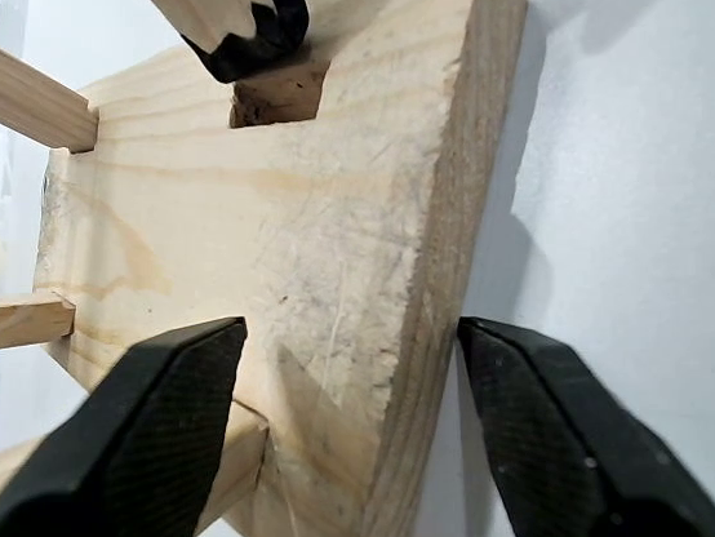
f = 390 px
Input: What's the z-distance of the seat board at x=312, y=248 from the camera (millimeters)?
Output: The camera is 104 mm from the seat board at x=312, y=248.
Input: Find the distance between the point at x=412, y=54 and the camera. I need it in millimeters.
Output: About 95 mm.
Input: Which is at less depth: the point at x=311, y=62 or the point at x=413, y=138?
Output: I'd say the point at x=413, y=138.
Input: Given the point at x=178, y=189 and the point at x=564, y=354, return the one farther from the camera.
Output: That's the point at x=178, y=189.
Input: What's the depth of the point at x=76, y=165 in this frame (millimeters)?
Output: 212 mm from the camera.
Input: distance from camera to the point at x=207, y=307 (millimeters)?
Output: 123 mm from the camera.
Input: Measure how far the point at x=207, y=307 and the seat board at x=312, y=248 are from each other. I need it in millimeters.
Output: It's about 45 mm.
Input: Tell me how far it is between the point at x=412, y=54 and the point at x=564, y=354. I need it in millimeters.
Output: About 73 mm.
